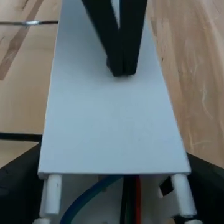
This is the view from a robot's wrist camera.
how should the end effector move to reach the white slotted strip at pixel (111, 118), relative to itself
Report lengths in mm. Reply in plain English.
Shift 1mm right, 23mm up and 14mm back.
